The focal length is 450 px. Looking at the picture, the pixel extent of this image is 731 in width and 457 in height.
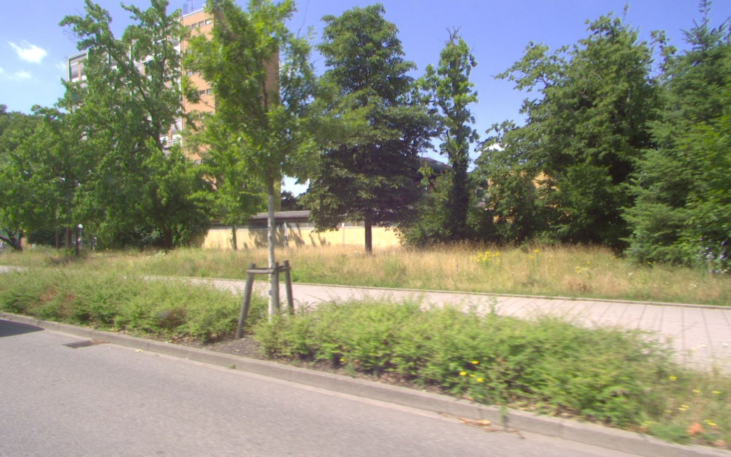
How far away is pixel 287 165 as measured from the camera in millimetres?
6381

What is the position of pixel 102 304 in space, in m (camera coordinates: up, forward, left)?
(-1.32, 8.27, 4.71)

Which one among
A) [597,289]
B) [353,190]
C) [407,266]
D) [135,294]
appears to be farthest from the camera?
[353,190]

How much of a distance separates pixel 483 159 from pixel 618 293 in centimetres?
1397

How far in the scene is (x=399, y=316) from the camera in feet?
18.2

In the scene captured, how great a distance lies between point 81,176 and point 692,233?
28188 mm

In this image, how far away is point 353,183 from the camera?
18.5m

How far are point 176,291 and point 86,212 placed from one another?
22386mm

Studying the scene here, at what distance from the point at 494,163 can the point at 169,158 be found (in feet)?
58.1

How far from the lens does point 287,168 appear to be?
21.0 ft

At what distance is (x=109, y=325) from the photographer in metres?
8.30

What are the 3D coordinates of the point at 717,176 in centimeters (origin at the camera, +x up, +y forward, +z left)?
(118, 1023, -831)

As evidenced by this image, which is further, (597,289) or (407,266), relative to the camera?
(407,266)

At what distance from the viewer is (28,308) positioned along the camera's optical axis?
10.7 m

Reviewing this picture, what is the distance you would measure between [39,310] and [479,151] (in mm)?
19165

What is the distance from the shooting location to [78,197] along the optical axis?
27.4 m

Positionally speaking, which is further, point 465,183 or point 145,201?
point 145,201

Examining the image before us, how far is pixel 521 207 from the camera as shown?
75.6ft

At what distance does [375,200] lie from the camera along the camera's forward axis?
60.0 feet

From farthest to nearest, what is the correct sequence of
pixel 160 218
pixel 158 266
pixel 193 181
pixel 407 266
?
pixel 160 218
pixel 193 181
pixel 158 266
pixel 407 266

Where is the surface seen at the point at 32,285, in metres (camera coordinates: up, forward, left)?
(-1.19, 10.01, 7.15)

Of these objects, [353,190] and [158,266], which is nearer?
[353,190]

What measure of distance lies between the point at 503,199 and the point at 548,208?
2248mm
